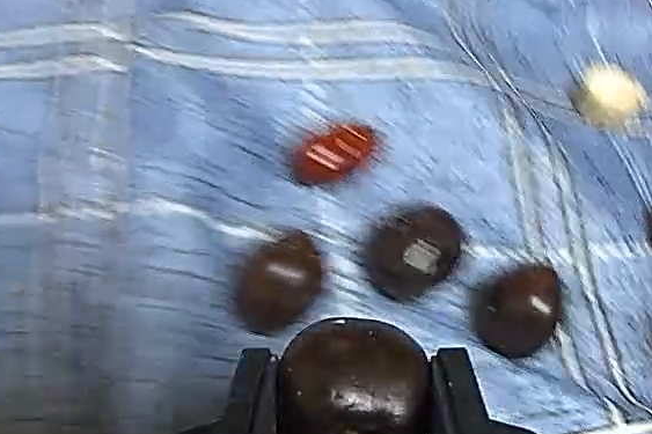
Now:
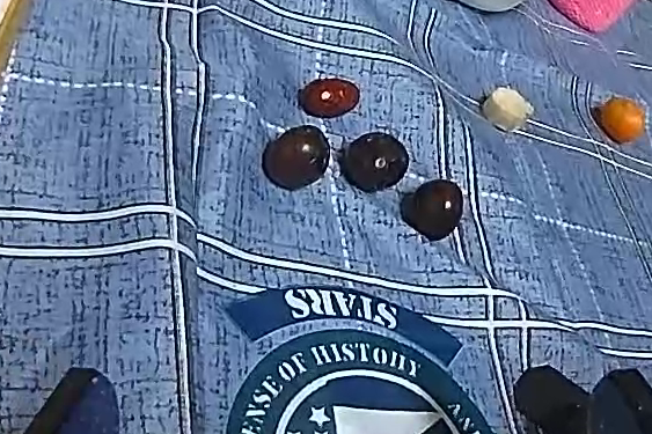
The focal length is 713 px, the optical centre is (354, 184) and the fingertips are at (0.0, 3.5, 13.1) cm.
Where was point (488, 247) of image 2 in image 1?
[613, 340]
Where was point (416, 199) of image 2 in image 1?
[490, 299]
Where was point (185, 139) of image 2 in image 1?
[86, 304]
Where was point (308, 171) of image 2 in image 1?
[297, 308]
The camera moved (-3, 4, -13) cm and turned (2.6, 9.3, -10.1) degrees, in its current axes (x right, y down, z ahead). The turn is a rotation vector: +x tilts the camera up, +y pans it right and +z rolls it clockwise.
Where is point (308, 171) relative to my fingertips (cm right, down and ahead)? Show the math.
Match in image 1: (297, 308)
Lens distortion: small
Corrected for the turn = (297, 308) rotated by (-2.6, -9.3, 10.1) degrees = (153, 323)
Shift in x = 153 − 308 = -155 px
Pixels from centre = 153 − 354 = -201 px
Depth = (focal length × move right − pixels from centre × move ahead) ÷ shift = (713 × (-3) − (-201) × (-13)) ÷ (-155) = (-2139 − 2613) ÷ (-155) = -4752 ÷ (-155) = 30.7 cm
Right of the camera = (x − centre x) × depth ÷ focal length = (308 − 354) × 30.7 ÷ 713 = -2.0 cm
Down from the camera = (y − centre y) × depth ÷ focal length = (171 − 184) × 30.7 ÷ 713 = -0.6 cm
From the fingertips = (right, down, depth) − fingertips = (-2.0, -0.6, 30.7) − (0.0, 3.5, 13.1) = (-2.0, -4.1, 17.6) cm
Would the fingertips close on that exact spot? no
